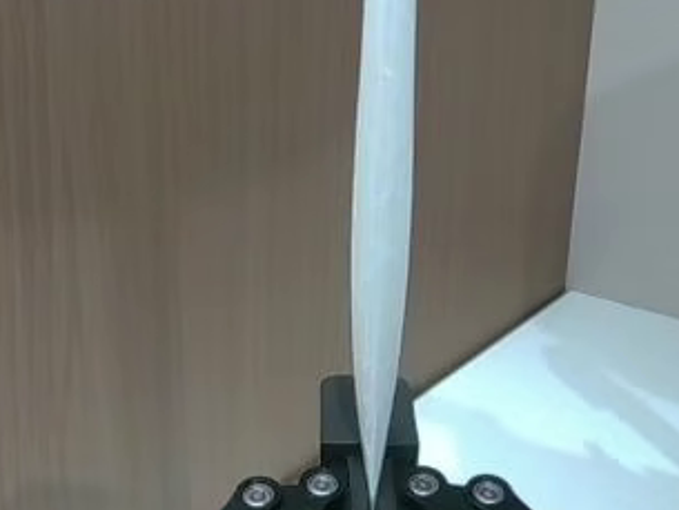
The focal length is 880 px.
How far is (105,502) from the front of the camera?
0.42m

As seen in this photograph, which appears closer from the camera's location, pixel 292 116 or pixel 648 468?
pixel 292 116

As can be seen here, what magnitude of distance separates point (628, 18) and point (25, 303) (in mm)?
599

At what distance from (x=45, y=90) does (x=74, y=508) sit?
19.2 centimetres

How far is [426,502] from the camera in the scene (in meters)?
0.15

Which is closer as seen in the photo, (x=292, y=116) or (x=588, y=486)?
(x=292, y=116)

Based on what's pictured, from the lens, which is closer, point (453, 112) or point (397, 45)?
point (397, 45)

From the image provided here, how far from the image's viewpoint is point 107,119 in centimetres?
36.4

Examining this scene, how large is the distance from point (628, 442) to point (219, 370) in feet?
1.03

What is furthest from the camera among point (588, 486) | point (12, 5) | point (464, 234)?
point (464, 234)

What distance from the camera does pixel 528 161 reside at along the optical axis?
735 mm

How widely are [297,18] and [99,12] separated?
5.00 inches

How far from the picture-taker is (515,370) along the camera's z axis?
2.354ft

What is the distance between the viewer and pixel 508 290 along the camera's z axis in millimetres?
764

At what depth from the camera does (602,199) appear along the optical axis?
819 mm

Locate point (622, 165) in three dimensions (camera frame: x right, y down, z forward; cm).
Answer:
(25.8, -8.2, 80.0)

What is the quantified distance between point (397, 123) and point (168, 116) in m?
0.26

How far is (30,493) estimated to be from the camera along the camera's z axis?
38.0 centimetres

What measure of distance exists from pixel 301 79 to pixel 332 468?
0.33 m

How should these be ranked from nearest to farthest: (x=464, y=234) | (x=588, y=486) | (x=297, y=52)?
(x=297, y=52) < (x=588, y=486) < (x=464, y=234)

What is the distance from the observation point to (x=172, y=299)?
1.386 feet

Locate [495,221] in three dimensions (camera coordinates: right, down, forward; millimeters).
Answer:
(126, -27, 709)

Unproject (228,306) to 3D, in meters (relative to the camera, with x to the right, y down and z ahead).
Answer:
(-0.058, 0.026, 0.457)
